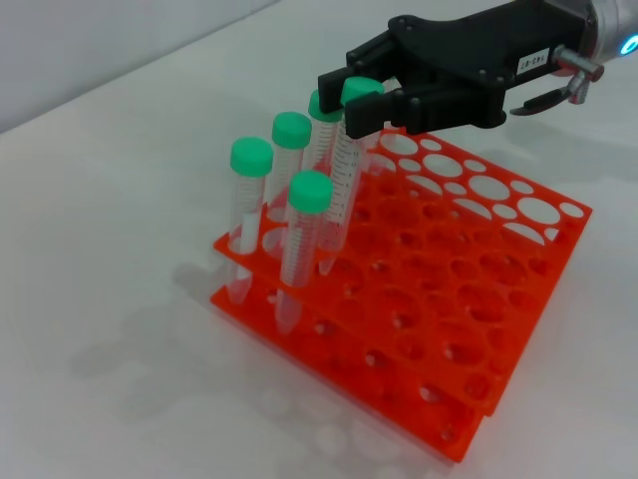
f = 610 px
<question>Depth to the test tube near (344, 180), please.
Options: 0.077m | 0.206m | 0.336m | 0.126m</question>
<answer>0.336m</answer>
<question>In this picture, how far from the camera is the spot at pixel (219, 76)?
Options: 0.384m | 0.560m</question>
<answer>0.560m</answer>
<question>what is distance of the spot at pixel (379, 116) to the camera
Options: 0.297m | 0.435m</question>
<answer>0.297m</answer>
